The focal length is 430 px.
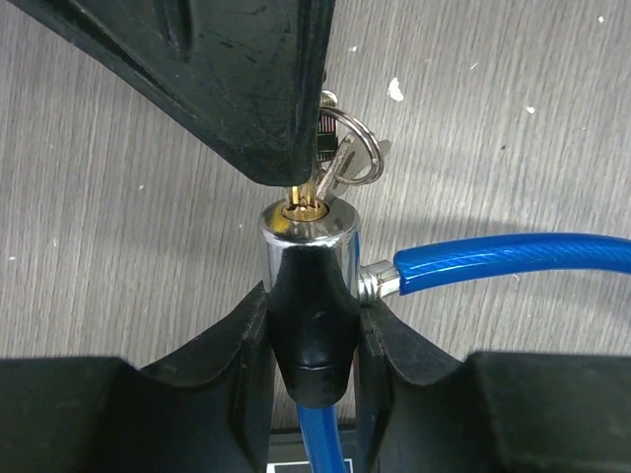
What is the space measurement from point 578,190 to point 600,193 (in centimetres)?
1.1

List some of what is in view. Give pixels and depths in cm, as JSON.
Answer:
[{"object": "lock barrel", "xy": [312, 286], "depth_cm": 9.8}]

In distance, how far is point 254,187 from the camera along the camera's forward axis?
207mm

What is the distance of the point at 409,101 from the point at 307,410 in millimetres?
144

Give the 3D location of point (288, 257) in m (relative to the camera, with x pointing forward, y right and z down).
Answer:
(0.097, -0.006, 0.005)

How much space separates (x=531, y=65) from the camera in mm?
194

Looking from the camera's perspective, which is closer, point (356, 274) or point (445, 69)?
point (356, 274)

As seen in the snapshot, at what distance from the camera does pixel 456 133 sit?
19.8cm

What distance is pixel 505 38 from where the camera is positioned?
0.19 meters

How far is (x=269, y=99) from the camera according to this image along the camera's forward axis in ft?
0.25

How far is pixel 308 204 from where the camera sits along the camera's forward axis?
101 mm

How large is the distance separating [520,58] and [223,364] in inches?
7.58

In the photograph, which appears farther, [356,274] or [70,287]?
[70,287]

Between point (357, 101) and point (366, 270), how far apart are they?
113mm

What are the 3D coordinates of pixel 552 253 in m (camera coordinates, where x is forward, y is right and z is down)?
(0.119, 0.067, 0.005)

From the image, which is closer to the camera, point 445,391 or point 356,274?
point 445,391

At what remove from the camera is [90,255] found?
8.48 inches

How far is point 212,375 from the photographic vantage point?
68 mm
